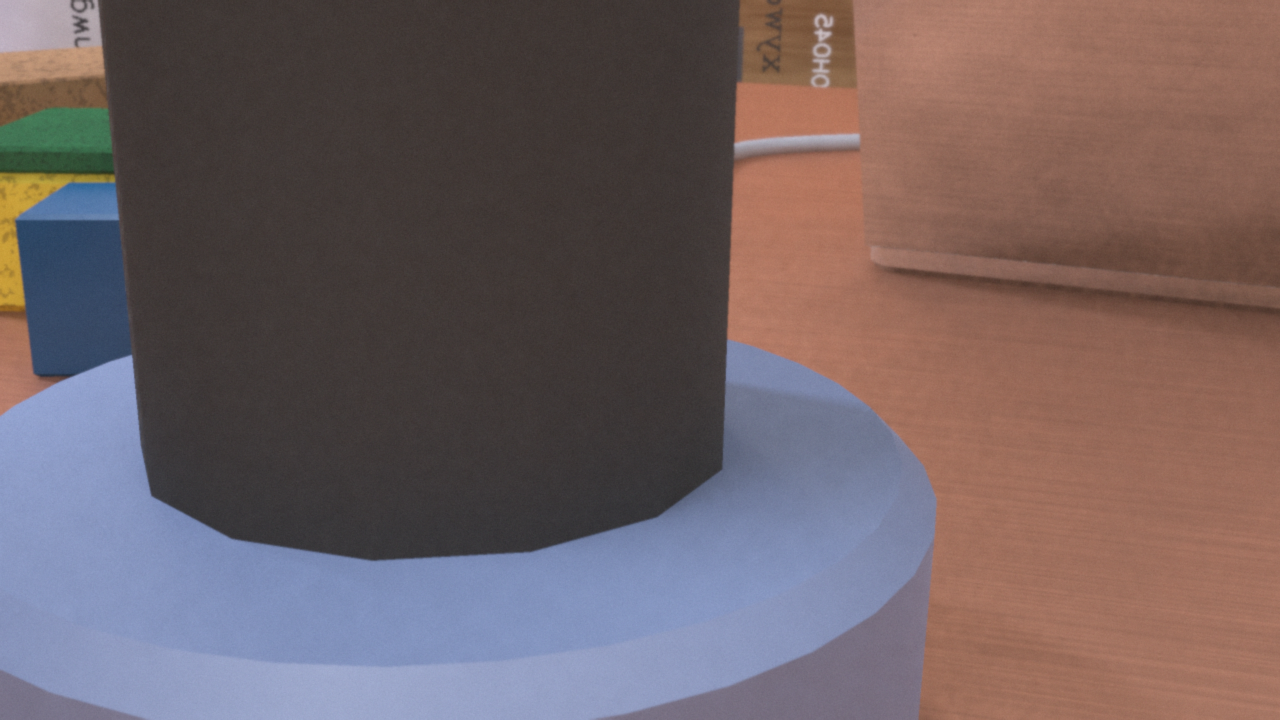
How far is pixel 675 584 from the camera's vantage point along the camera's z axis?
0.419ft

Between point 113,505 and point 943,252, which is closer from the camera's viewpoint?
point 113,505

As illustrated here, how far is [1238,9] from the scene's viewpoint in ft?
0.973

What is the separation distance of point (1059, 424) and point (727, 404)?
11.8cm

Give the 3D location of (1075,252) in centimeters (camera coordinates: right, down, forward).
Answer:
(10.6, -2.6, 35.1)

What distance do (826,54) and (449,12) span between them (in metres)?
0.683

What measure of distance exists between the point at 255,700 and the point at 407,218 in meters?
0.041

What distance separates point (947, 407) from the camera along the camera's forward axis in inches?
10.88

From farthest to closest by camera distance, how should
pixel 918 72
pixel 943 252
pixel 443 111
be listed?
pixel 943 252
pixel 918 72
pixel 443 111

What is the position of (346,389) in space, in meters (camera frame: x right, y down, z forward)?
(-0.026, 0.003, 0.127)

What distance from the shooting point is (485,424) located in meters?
0.129

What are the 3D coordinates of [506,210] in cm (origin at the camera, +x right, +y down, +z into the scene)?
(-1.1, -1.3, 12.3)

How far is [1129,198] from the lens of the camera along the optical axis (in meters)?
0.336

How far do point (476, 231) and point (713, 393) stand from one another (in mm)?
36

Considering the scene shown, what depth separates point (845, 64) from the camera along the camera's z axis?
2.546 feet

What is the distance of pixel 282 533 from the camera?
133mm

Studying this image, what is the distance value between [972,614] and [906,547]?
0.200ft

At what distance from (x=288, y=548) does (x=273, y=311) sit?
23 millimetres

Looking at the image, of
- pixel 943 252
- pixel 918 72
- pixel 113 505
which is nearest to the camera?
pixel 113 505

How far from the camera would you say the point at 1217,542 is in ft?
0.724

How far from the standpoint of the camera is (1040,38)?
316mm

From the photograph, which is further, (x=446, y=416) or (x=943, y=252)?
(x=943, y=252)

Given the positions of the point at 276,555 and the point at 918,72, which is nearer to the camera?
the point at 276,555
